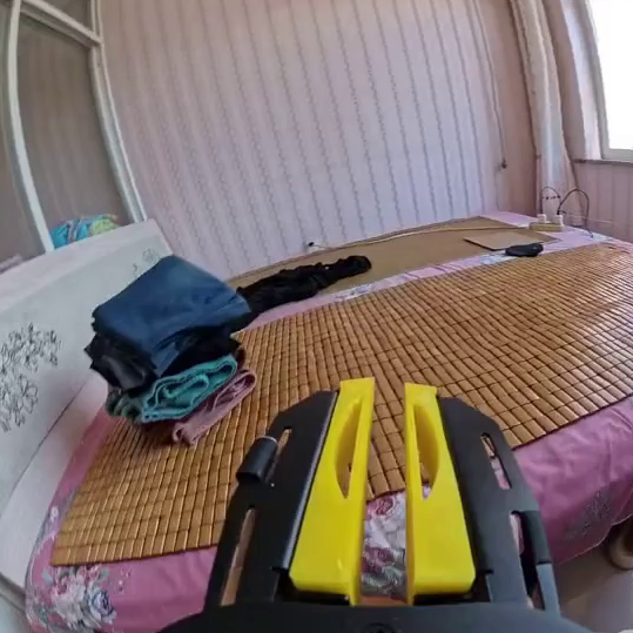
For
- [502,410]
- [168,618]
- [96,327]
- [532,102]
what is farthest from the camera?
[532,102]

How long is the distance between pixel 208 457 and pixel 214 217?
183.2cm

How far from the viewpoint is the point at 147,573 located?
0.399 metres

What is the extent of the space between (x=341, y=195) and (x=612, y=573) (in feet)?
7.576

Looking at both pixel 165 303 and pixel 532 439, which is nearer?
pixel 532 439

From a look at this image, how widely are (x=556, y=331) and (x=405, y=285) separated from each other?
1.952ft

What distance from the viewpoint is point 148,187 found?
202.9 centimetres

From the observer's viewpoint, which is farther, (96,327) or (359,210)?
(359,210)

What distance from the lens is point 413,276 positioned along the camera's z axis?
4.155ft

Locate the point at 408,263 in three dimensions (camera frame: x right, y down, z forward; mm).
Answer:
(402, -245, 1452)

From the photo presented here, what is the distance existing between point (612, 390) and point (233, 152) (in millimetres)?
2236

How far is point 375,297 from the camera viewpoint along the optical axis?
45.67 inches

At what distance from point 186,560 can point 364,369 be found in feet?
1.727

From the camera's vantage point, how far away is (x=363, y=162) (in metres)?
2.062

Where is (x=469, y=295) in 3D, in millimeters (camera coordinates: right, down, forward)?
(465, -78, 954)

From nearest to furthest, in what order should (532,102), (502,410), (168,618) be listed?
1. (168,618)
2. (502,410)
3. (532,102)

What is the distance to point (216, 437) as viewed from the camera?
0.673 metres

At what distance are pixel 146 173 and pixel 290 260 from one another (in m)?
1.148

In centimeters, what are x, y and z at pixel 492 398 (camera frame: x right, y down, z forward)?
(31.3, 14.1, 52.0)

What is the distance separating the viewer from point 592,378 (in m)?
0.468

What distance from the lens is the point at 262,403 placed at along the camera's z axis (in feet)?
2.439

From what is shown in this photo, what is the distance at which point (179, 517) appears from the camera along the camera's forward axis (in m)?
0.493
